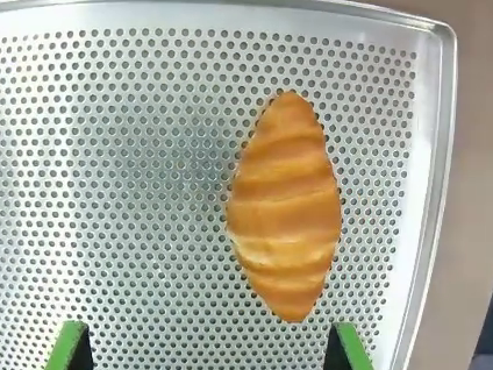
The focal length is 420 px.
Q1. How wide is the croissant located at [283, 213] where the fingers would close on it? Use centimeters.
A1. My estimate is 6.8 cm.

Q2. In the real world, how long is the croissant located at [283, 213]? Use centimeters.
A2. It measures roughly 11.7 cm.

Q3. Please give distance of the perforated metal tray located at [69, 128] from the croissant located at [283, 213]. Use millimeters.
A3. I get 145 mm.

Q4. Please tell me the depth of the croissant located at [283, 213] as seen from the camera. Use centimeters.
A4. Looks like 23.3 cm.

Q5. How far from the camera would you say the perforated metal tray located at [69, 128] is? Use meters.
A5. Approximately 0.260 m.

